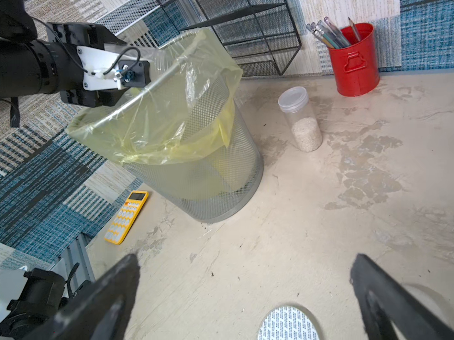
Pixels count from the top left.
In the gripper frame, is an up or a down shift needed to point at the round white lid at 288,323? It's down in the gripper's frame.
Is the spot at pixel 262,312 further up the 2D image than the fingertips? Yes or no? No.
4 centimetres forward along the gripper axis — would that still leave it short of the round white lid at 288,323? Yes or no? yes
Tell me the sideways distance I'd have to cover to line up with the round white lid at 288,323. It comes to 0.053 metres right.
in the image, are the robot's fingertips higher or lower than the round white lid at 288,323 In the image, the robot's fingertips appear higher than the round white lid at 288,323.
